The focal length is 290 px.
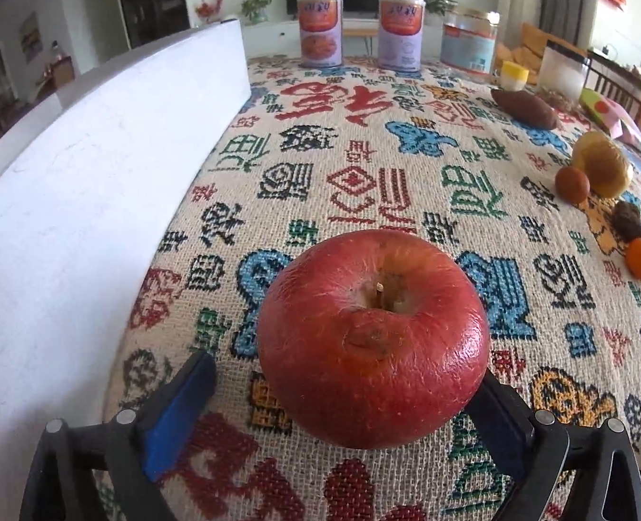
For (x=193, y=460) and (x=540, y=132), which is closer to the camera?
(x=193, y=460)

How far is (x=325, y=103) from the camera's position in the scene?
0.267m

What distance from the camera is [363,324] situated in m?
0.062

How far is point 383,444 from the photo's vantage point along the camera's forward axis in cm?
6.1

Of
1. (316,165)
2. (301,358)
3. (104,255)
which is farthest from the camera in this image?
(316,165)

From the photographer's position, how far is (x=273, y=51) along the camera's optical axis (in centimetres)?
215.2

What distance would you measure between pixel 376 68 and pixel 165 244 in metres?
0.373

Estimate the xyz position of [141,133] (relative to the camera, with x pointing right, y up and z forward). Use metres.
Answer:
(-0.097, 0.069, 0.126)

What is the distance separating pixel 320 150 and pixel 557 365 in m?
0.202

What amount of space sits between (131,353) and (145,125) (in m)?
0.119

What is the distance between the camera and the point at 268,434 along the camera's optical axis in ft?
0.311

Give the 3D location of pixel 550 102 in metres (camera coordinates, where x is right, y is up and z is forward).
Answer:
(0.373, 0.266, 0.318)

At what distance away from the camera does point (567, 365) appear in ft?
0.317

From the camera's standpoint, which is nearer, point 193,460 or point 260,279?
point 193,460

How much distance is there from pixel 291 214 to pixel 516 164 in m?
0.188

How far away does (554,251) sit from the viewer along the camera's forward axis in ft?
0.455

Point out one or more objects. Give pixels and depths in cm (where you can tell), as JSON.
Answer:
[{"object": "patterned tablecloth", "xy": [382, 185], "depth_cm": 17.9}, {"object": "white board", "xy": [73, 205]}, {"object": "red apple", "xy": [373, 338], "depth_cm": 6.0}]

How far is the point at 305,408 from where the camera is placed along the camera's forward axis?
62mm
